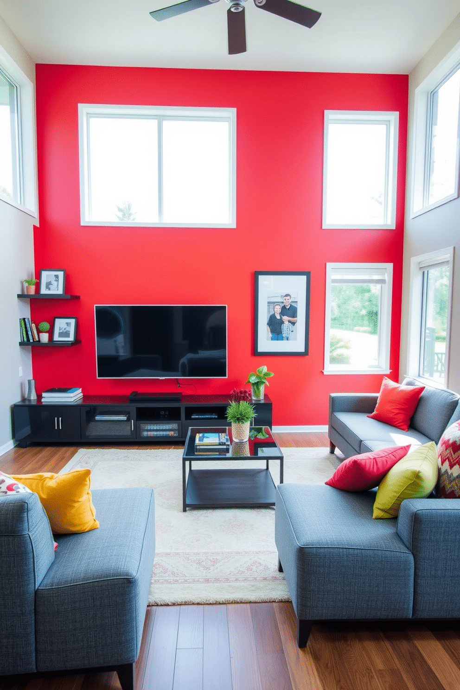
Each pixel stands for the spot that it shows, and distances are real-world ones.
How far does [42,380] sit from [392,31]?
4985 mm

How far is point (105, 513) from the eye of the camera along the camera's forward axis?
189 cm

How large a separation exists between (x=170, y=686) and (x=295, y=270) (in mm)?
3920

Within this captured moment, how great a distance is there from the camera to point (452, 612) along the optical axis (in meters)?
1.68

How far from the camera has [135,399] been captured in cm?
435

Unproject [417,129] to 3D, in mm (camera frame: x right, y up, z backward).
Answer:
(1995, 2297, -4418)

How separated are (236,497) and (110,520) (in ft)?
4.20

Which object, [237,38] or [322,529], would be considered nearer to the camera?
[322,529]

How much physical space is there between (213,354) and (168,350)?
49 cm

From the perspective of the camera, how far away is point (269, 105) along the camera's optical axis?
178 inches

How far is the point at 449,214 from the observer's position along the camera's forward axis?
12.3ft

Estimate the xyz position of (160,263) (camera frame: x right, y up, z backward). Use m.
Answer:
(-0.77, 0.91, -4.62)

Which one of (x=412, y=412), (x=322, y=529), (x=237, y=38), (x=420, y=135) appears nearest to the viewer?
(x=322, y=529)

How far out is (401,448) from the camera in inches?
81.0

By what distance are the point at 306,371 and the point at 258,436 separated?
174cm

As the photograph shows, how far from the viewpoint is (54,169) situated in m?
4.51

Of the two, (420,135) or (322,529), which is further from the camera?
(420,135)

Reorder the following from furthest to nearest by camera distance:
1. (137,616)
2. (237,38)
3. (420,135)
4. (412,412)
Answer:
(420,135)
(412,412)
(237,38)
(137,616)

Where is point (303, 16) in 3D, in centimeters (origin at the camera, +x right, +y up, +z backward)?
(46, 208, -262)

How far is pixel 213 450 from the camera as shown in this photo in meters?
2.93

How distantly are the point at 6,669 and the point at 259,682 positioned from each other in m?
0.89

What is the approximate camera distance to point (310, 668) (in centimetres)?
160

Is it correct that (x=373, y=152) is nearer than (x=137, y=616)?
No
